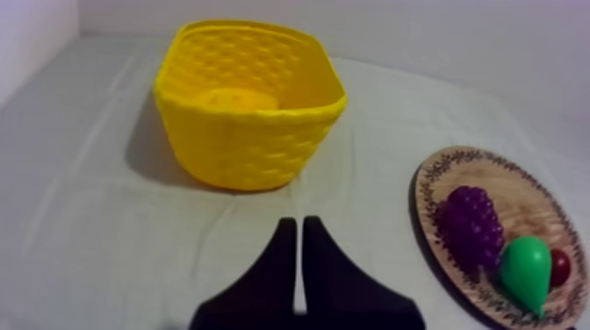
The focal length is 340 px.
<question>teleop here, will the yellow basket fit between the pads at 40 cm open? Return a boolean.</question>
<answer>true</answer>
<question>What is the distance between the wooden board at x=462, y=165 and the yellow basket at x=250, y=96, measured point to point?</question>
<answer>34.2 cm</answer>
